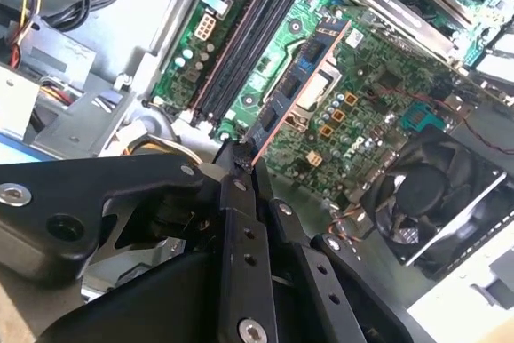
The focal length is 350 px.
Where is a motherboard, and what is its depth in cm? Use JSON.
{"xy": [392, 80], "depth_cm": 33.0}
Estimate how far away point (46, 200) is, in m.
0.07
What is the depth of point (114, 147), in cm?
31.3
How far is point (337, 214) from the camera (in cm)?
37.9
